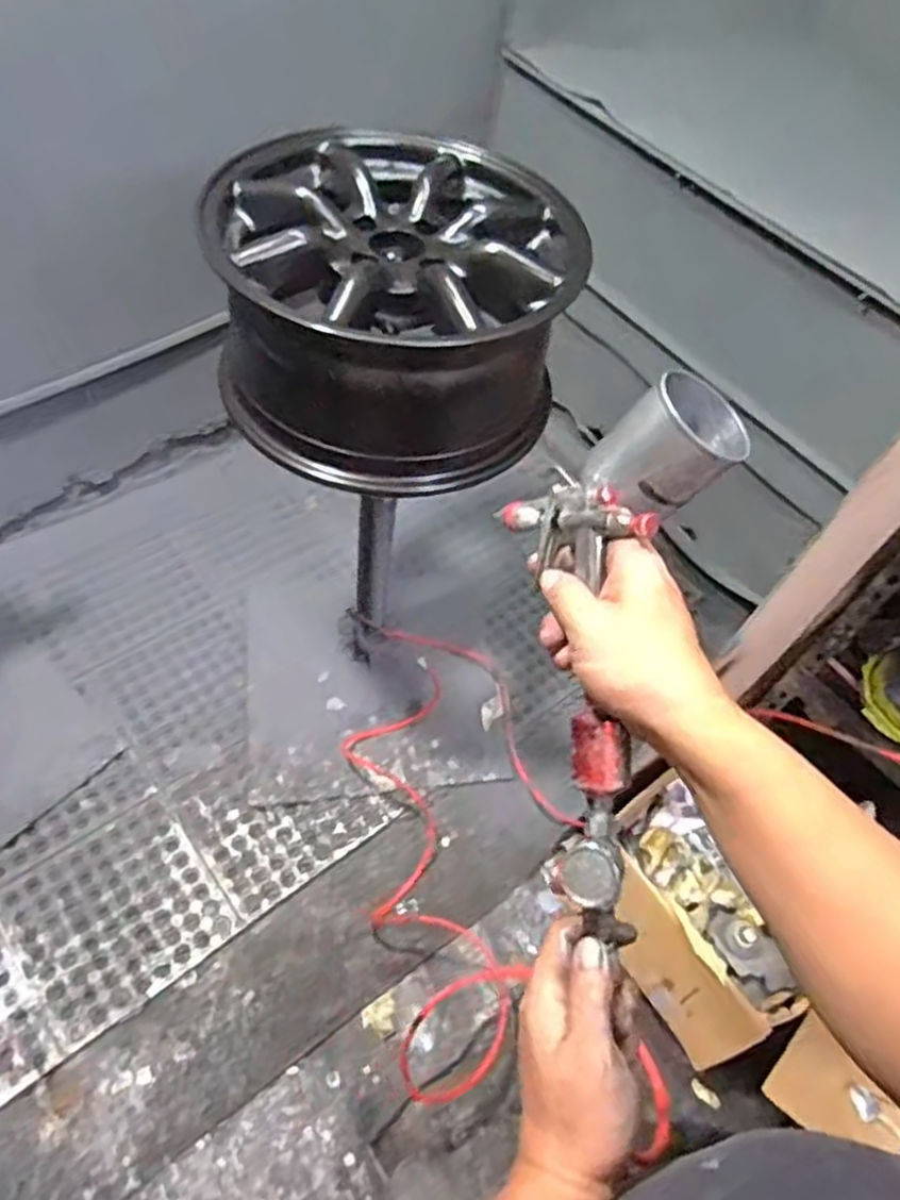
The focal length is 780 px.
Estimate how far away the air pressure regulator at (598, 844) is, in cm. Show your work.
Edge pixels: (588, 707), (595, 938)
Physical size ≈ 13.1 cm
Size in pixels = √((595 − 588)² + (938 − 707)²) = 231 px
Distance = focal length × physical size / size in pixels = 780 × 13.1 / 231 = 44.2 cm
